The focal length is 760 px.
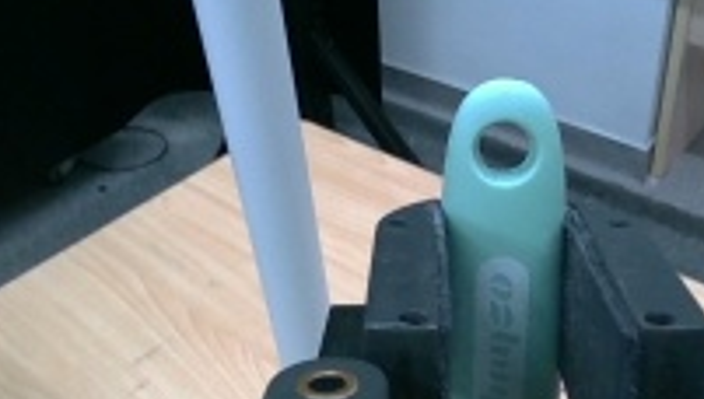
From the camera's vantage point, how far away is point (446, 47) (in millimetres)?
1804

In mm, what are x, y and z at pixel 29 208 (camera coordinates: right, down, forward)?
(-681, 20, 1710)

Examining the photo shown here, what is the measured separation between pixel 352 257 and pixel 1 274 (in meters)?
1.165

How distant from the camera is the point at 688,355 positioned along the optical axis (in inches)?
2.80

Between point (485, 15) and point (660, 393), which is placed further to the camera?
point (485, 15)

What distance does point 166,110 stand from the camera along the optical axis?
200.2cm

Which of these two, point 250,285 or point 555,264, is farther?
point 250,285

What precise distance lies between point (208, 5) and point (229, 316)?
39.8 cm

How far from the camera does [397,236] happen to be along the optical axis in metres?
0.096

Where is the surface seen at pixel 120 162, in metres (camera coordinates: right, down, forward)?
(-0.527, -0.084, 1.834)

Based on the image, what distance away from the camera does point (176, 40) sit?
1.754m

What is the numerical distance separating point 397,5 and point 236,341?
144.7cm

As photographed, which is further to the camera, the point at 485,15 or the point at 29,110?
the point at 485,15

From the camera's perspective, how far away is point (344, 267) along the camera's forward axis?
575mm

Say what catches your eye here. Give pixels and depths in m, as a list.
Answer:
- spatula handle (502, 323): 0.106 m
- white pole (243, 61): 0.177 m

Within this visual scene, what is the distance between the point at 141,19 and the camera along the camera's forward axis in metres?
1.662

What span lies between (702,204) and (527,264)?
1.584 metres

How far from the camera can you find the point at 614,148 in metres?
1.597
